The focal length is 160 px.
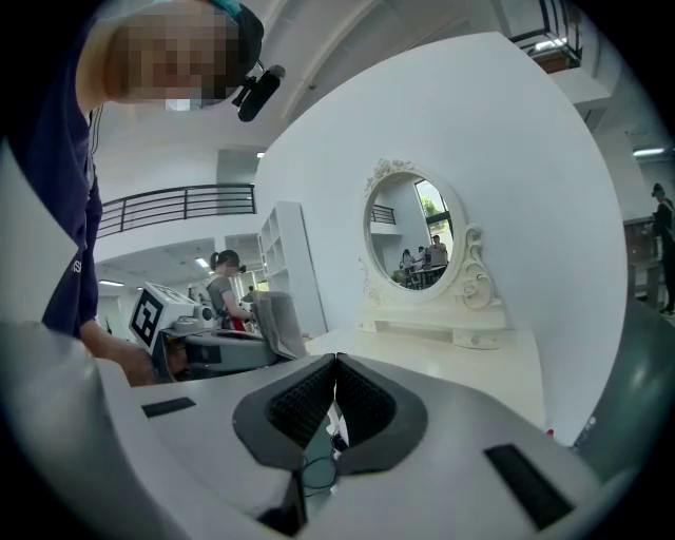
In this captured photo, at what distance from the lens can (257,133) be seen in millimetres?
3274

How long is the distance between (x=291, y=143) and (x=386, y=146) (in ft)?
4.617

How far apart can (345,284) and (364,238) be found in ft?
1.310

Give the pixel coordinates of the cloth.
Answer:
(276, 322)

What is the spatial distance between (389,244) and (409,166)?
0.385 metres

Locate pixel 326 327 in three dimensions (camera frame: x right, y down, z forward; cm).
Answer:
(-10.6, 53.3, 147.7)

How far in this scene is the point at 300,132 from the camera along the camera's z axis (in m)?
1.321

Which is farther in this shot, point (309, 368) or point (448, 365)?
point (448, 365)

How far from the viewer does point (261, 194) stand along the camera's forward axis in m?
2.715

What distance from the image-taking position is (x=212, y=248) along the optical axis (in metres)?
2.908

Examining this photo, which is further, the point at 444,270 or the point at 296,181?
the point at 296,181

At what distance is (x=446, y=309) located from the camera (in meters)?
0.576

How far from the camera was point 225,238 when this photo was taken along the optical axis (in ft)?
8.997

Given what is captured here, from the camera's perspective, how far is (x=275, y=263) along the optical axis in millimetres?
1605

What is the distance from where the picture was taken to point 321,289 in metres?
1.440

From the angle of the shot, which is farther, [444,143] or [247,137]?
[247,137]

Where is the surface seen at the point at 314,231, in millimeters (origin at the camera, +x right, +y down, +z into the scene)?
(-199, -355, 1366)

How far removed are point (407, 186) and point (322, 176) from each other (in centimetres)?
75.0
